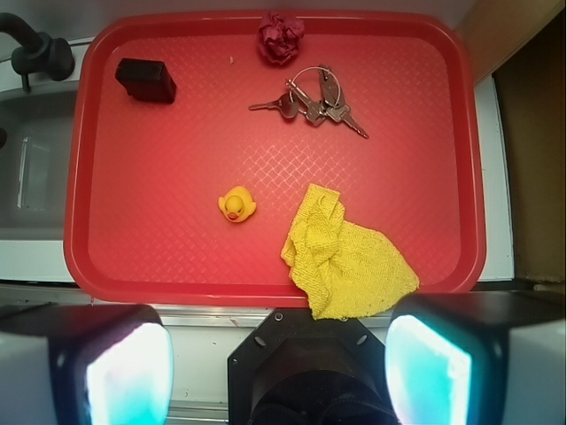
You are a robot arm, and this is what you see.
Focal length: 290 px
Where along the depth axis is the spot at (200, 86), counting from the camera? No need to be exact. 32 centimeters or so.
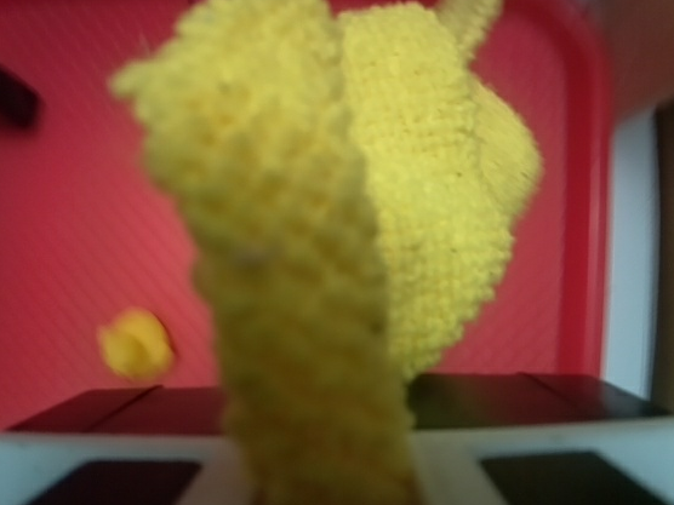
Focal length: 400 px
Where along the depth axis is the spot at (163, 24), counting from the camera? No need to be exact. 22 centimeters or so.
